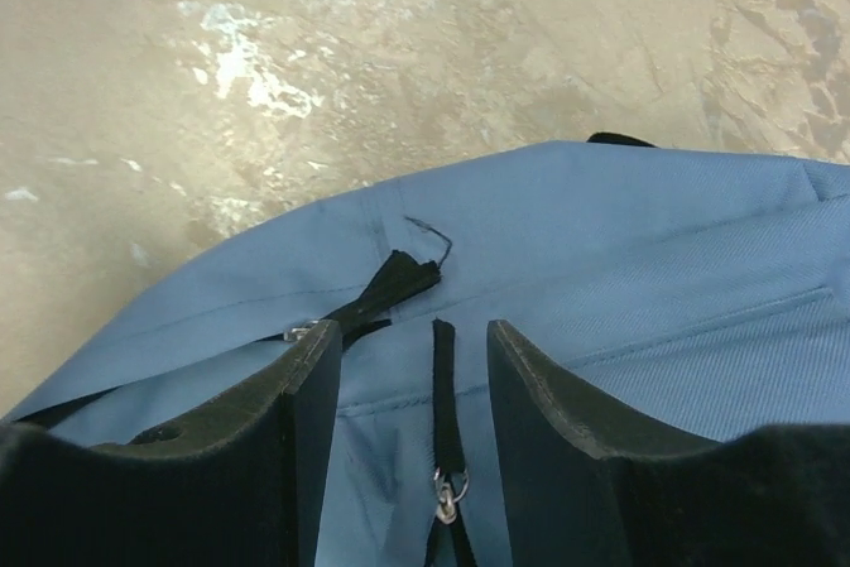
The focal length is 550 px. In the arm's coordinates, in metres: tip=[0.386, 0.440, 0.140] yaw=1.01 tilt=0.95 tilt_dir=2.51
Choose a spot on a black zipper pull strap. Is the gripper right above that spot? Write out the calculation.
Black zipper pull strap: pixel (451, 471)
Where the gripper would land: (401, 322)
Offset right in the picture ≈ 0.013 m
Offset up in the picture ≈ -0.044 m
Picture right, in the arm's axes = (cos(yaw), sin(yaw)) = (cos(1.01), sin(1.01)) = (0.532, 0.847)
Picture up, in the arm's axes = (-sin(yaw), cos(yaw)) = (-0.847, 0.532)
Move = offset right × picture right + offset up × picture up = 0.013 × (0.532, 0.847) + (-0.044) × (-0.847, 0.532) = (0.044, -0.012) m
New position = tip + move = (0.386, 0.440) + (0.044, -0.012) = (0.430, 0.428) m
Length of the move = √(0.044² + (-0.012)²) = 0.046 m
Lined up (within 0.02 m)? 0.046 ≥ 0.02, so no
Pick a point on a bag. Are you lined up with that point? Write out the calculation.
Bag: pixel (711, 277)
Where the gripper would land: (401, 322)
Offset right in the picture ≈ 0.110 m
Offset up in the picture ≈ 0.016 m
Picture right, in the arm's axes = (cos(yaw), sin(yaw)) = (cos(1.01), sin(1.01)) = (0.532, 0.847)
Picture up, in the arm's axes = (-sin(yaw), cos(yaw)) = (-0.847, 0.532)
Move = offset right × picture right + offset up × picture up = 0.110 × (0.532, 0.847) + 0.016 × (-0.847, 0.532) = (0.045, 0.102) m
New position = tip + move = (0.386, 0.440) + (0.045, 0.102) = (0.431, 0.542) m
Length of the move = √(0.045² + 0.102²) = 0.111 m
Lined up (within 0.02 m)? 0.111 ≥ 0.02, so no
